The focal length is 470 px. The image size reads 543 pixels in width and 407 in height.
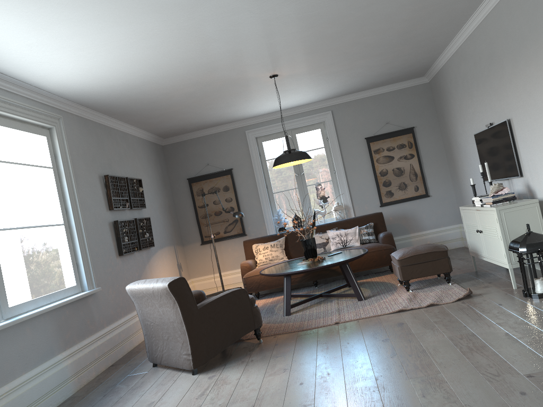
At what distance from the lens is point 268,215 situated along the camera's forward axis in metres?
7.71

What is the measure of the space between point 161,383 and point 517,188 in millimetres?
4021

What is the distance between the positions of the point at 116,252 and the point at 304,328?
2.39 metres

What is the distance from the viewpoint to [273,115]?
7684 mm

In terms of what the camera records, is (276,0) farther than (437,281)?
No

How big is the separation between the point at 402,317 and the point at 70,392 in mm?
2897

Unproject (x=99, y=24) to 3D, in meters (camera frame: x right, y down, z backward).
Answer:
(-1.24, -1.28, -3.40)

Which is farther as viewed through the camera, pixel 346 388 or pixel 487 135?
pixel 487 135

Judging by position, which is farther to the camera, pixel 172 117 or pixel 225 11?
pixel 172 117

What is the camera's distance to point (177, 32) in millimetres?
3829

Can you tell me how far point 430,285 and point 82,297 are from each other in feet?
11.7

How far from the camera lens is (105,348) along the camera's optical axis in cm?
463

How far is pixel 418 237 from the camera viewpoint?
744 centimetres

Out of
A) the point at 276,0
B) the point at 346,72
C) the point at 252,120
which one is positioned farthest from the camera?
the point at 252,120

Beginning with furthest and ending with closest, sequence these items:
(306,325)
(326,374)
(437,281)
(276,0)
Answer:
(437,281) > (306,325) > (276,0) > (326,374)

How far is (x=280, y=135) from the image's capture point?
305 inches

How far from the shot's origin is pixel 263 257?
22.5 ft

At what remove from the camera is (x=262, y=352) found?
399 cm

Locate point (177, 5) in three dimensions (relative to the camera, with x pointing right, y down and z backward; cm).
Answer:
(-67, -140, -337)

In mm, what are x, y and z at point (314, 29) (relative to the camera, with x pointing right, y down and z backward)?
(399, -1601, -4400)

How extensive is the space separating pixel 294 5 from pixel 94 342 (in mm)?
3561

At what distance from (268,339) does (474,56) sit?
3891 mm

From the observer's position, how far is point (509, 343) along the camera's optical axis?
9.90ft
